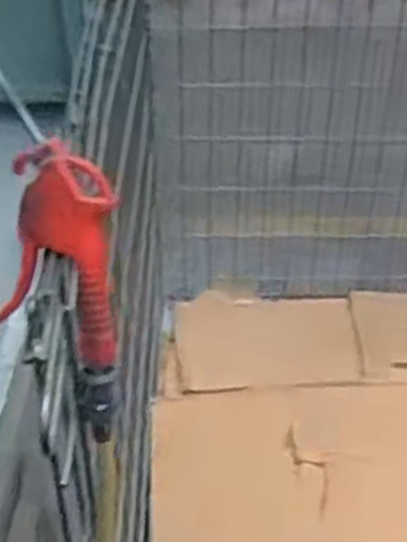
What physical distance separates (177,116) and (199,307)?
36.7 cm

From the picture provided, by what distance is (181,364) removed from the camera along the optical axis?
1.45 m

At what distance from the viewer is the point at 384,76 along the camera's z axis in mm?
1339

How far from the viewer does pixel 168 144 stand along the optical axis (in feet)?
4.86

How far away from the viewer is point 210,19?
182.4 centimetres

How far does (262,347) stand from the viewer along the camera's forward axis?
1.48m

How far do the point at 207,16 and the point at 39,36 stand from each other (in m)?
0.90

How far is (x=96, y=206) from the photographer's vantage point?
0.48 meters

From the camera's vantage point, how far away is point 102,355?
1.681ft

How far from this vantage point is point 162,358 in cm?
144.2

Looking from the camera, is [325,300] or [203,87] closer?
[203,87]

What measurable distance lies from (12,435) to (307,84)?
3.206 feet

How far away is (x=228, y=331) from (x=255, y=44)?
0.51 meters

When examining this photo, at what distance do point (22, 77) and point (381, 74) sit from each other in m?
0.58

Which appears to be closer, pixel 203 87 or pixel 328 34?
pixel 328 34

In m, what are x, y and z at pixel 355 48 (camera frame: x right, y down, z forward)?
(0.228, -0.333, 1.261)

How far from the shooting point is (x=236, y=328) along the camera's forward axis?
1544 mm

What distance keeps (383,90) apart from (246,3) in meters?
0.50

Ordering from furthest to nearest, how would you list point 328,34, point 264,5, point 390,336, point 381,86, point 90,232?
point 264,5 > point 390,336 > point 381,86 > point 328,34 > point 90,232

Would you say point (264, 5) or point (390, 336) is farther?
point (264, 5)

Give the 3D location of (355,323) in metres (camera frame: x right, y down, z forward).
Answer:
(0.289, 0.100, 1.569)

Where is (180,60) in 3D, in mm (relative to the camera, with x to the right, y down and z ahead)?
(-37, -338, 1360)

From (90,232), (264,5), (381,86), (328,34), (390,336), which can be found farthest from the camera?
(264,5)
